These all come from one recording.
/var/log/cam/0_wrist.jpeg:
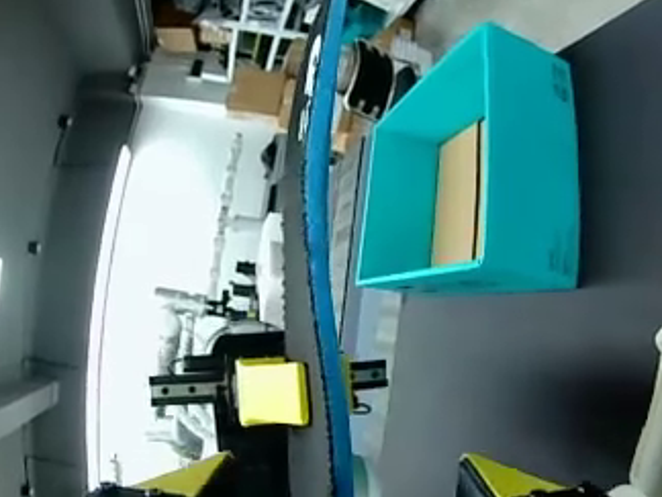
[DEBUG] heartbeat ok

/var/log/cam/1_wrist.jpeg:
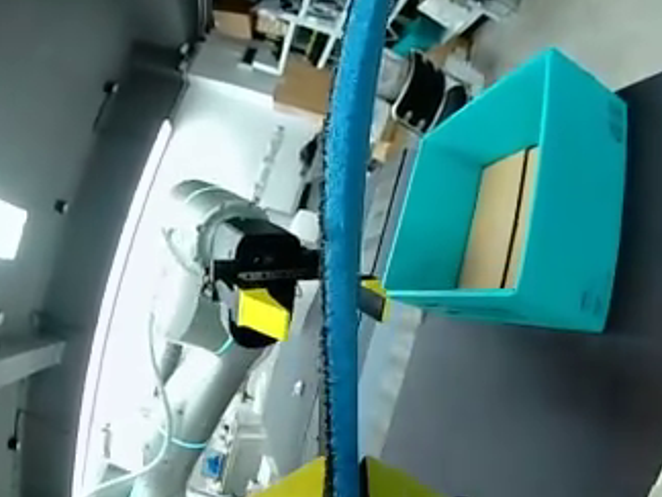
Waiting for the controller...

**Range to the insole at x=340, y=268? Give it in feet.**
0.3ft

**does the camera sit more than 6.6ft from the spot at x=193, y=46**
yes

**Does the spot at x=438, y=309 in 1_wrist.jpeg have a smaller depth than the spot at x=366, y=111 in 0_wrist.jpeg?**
yes

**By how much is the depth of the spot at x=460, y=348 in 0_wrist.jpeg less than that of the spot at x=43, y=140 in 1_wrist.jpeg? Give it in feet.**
9.0ft

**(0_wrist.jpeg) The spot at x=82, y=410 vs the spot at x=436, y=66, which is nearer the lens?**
the spot at x=436, y=66

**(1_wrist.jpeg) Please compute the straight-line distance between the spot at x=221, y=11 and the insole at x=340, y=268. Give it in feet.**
16.2ft

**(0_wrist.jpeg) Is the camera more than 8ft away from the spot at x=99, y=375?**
yes

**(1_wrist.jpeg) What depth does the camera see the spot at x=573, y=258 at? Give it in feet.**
1.3ft

